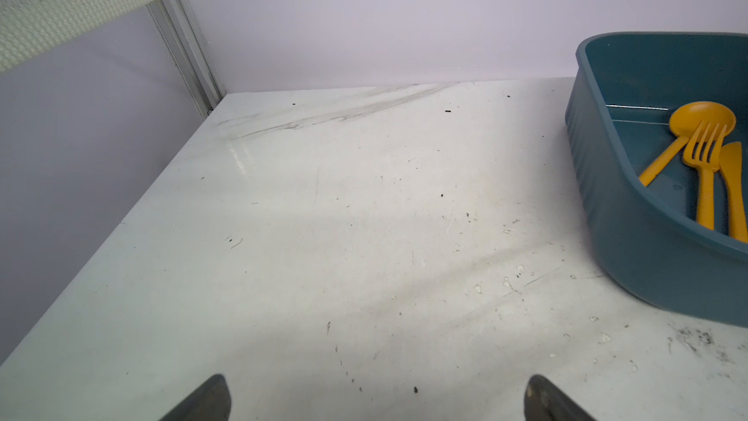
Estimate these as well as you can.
Is a leftward sweep from the image centre the one that risks meeting the fork seen at (706, 158)? Answer: No.
With respect to the fork seen at (706, 158), does a rightward slide of the gripper in the camera image move it toward it or away from it? Answer: Toward it.
